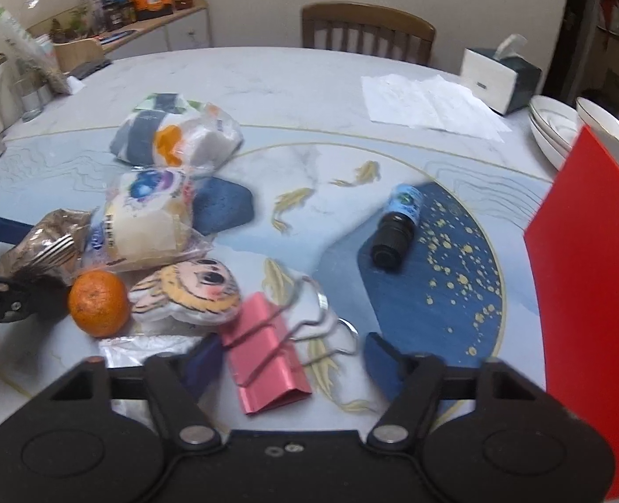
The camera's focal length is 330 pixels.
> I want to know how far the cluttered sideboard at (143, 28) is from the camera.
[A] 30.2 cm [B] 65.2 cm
B
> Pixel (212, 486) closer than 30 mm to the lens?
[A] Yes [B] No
B
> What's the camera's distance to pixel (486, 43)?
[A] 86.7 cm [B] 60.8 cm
A
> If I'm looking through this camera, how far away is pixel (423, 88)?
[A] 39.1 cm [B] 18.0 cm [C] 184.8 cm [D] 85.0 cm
A
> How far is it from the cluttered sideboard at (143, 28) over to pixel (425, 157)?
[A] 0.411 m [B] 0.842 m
B
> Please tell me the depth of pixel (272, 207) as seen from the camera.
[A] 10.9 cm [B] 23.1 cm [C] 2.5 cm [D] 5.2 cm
B
